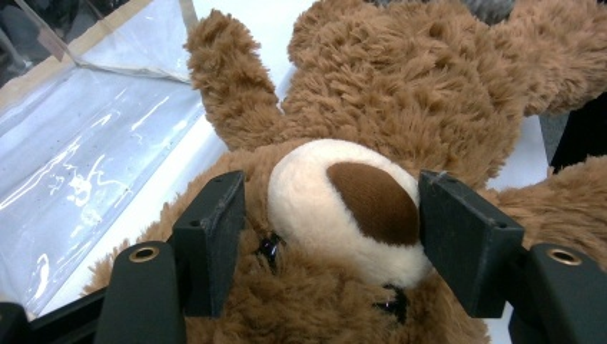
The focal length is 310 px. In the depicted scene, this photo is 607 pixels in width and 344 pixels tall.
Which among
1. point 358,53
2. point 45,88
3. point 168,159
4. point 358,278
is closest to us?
point 358,278

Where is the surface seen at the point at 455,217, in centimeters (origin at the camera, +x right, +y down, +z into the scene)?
(3.8, 1.1, 7.7)

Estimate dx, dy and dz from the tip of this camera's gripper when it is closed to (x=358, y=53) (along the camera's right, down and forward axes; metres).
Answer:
(0.017, -0.065, 0.036)

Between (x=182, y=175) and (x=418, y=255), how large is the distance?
0.685 ft

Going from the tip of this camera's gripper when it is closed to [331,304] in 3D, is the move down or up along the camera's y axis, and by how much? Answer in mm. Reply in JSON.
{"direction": "down", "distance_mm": 29}

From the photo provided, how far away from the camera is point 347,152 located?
10.1cm

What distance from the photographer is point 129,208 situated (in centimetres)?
23.6

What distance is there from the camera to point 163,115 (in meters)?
0.299

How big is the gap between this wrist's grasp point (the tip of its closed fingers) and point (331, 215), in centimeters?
2.4

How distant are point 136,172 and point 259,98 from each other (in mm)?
152

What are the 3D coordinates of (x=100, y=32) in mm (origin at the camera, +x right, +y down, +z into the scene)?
(-256, -177, 389)

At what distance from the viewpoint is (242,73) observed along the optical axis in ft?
0.539

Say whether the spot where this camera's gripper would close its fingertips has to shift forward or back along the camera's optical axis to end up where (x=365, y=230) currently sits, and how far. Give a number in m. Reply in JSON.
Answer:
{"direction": "back", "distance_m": 0.023}

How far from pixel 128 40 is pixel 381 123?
370 millimetres

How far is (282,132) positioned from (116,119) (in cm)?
23.0

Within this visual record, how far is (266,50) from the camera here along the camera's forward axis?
1.158 feet

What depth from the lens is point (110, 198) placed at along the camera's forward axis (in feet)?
0.796

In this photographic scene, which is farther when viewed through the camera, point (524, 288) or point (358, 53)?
point (358, 53)

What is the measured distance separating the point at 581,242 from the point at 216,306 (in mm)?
134

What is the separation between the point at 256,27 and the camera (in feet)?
1.272

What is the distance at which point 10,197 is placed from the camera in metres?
0.252

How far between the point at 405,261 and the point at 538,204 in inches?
3.03

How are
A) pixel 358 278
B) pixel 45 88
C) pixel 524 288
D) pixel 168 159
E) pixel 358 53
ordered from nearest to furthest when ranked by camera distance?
pixel 524 288 < pixel 358 278 < pixel 358 53 < pixel 168 159 < pixel 45 88

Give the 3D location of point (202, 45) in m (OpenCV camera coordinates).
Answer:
(-0.053, -0.066, 0.162)

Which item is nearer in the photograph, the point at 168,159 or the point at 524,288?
the point at 524,288

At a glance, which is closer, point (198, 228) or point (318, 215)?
point (198, 228)

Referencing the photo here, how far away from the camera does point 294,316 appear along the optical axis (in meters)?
0.085
